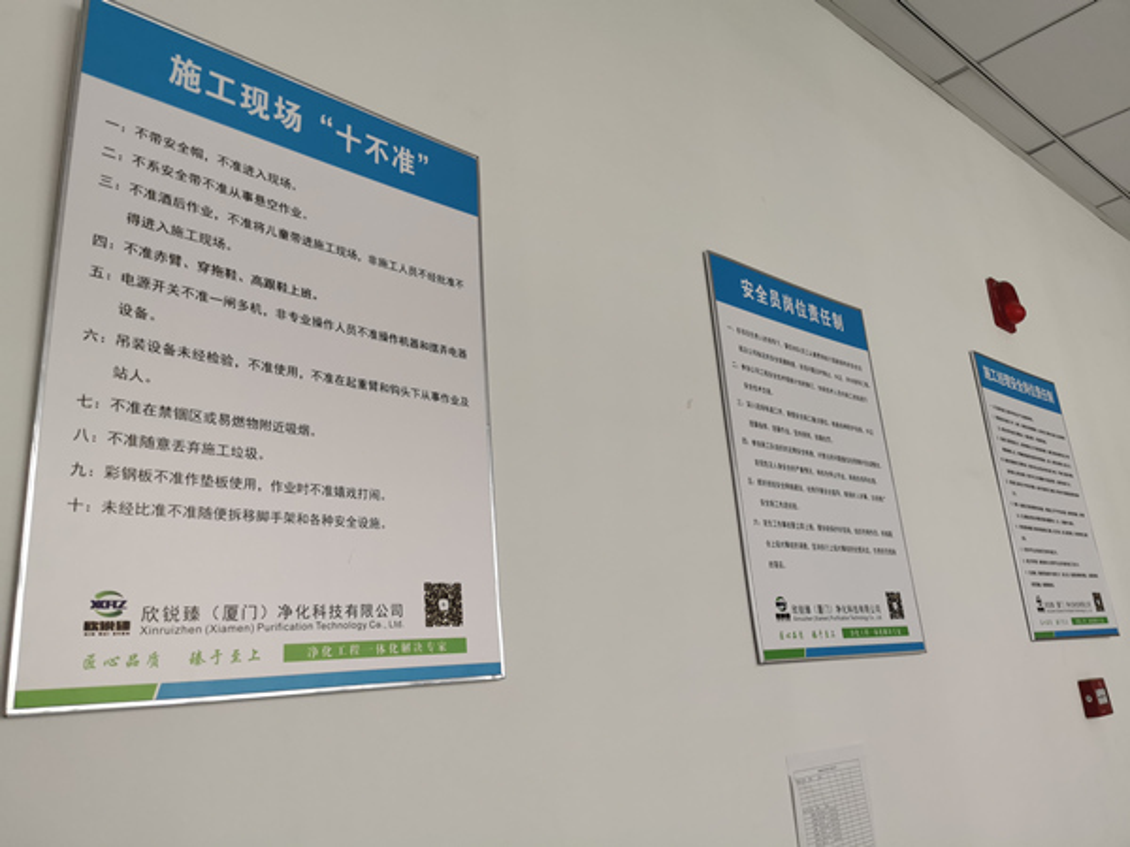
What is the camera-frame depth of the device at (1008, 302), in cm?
238.1
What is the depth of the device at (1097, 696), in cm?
209.9
